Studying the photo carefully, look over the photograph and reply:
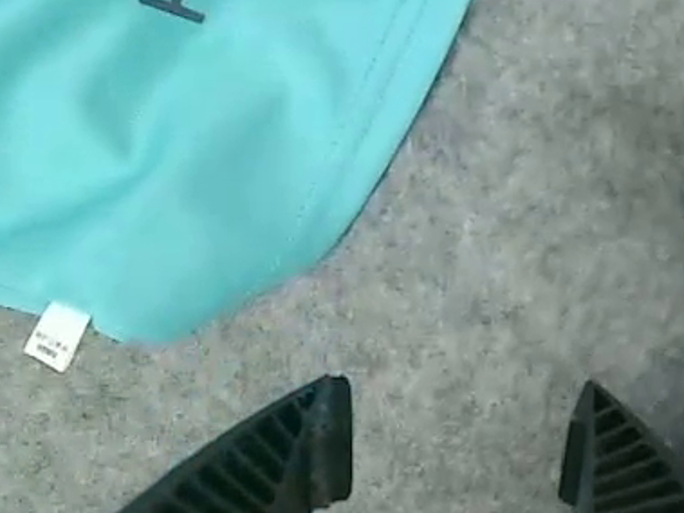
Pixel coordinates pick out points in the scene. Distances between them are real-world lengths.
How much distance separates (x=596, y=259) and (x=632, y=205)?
2.0cm

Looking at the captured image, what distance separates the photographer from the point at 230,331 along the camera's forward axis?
254 mm

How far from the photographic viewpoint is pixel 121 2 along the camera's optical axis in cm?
23.1

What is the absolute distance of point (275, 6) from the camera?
9.17 inches

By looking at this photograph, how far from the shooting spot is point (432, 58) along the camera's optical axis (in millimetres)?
236

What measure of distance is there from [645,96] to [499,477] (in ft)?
0.422

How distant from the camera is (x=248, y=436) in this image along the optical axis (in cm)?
11.6

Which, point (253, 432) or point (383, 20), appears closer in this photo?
point (253, 432)

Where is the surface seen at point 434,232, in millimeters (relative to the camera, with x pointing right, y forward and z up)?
(28, 248, 7)

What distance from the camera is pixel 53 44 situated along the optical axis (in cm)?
23.3

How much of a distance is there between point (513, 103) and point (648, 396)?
0.105 meters

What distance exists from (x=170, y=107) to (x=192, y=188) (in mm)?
24

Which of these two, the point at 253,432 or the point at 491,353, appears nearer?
the point at 253,432

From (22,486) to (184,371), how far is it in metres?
0.065

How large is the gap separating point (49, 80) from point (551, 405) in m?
0.180

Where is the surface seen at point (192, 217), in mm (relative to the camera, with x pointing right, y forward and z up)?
(-44, 243, 11)

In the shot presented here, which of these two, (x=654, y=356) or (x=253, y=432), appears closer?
(x=253, y=432)

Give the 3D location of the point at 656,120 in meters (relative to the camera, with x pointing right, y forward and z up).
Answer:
(0.094, 0.242, 0.041)

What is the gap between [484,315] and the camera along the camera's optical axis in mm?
254

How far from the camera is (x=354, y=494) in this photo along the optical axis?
0.267 meters

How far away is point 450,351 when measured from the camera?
0.256 metres
